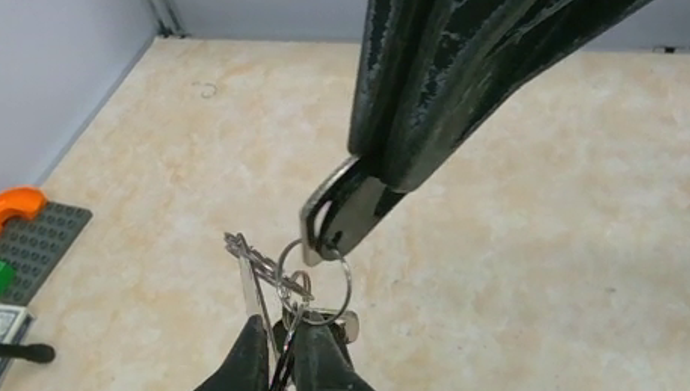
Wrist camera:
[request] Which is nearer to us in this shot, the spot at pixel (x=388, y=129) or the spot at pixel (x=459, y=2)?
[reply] the spot at pixel (x=459, y=2)
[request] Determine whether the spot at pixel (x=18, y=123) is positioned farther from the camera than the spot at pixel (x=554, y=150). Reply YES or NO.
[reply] YES
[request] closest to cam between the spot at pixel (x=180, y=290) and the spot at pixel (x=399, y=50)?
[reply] the spot at pixel (x=399, y=50)
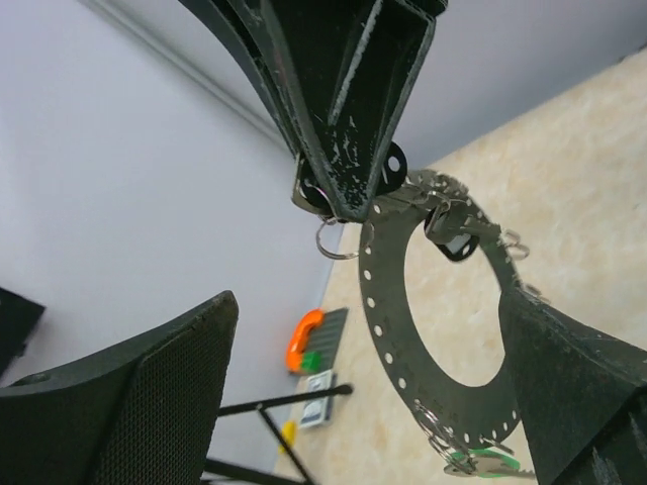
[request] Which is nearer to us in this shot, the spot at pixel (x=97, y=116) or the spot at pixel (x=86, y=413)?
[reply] the spot at pixel (x=86, y=413)
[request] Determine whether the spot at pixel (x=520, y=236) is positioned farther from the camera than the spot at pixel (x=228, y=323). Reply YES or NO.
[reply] YES
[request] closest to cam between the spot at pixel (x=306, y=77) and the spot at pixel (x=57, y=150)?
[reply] the spot at pixel (x=306, y=77)
